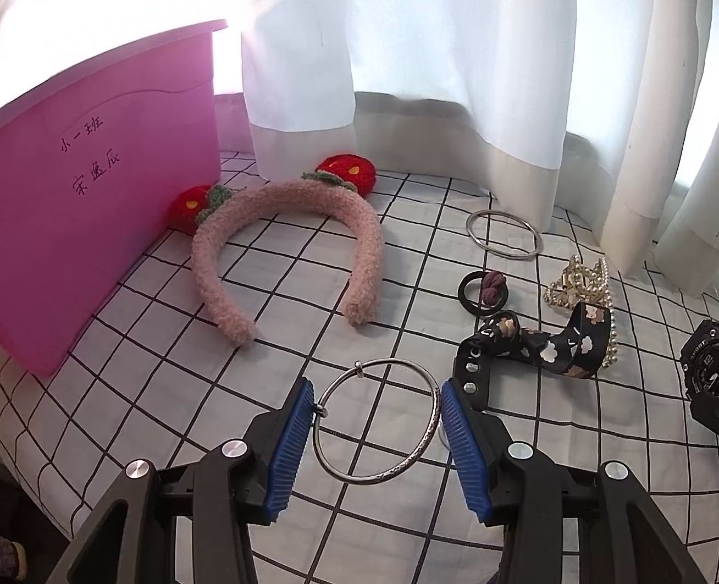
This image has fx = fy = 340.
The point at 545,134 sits 22.3 centimeters from the camera.
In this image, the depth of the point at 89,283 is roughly 20.5 centimeters.
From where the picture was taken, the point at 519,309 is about 22.4 centimeters away.
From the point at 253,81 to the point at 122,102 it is 13.5 centimeters.
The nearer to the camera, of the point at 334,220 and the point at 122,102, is the point at 122,102.
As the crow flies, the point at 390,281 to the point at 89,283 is 24.1 centimeters.
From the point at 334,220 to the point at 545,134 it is 19.9 centimeters.
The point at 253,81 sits 27.0 centimeters from the camera.
